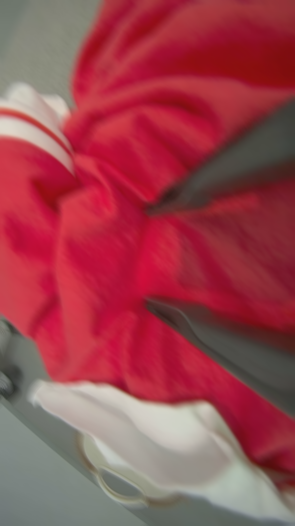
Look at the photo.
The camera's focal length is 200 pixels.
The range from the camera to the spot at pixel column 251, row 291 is 0.086 metres.
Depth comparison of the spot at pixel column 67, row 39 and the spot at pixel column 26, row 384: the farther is the spot at pixel column 26, row 384.
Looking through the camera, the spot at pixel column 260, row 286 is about 0.084 metres away.
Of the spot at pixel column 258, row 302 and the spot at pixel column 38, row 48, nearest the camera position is the spot at pixel column 258, row 302.
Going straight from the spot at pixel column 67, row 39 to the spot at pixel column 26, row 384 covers 0.845 metres.
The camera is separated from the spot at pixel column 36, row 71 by 0.153 metres.
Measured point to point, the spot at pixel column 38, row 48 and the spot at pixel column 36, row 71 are 0.020 metres apart.
